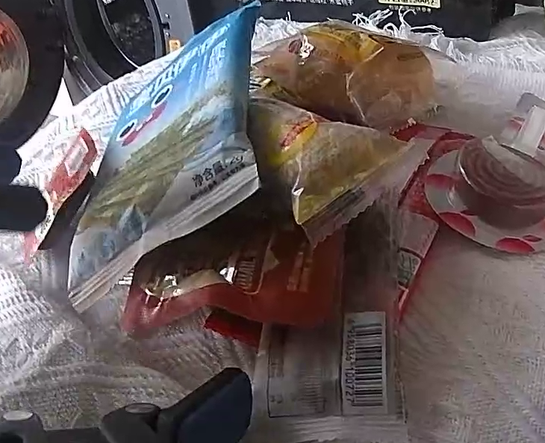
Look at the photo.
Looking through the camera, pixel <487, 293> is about 172 millimeters away.
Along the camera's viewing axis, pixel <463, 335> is 161 millimeters out.
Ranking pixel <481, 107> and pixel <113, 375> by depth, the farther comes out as pixel <481, 107>.
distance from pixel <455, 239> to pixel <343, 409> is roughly 83 millimeters
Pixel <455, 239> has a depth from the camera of 193 millimeters.
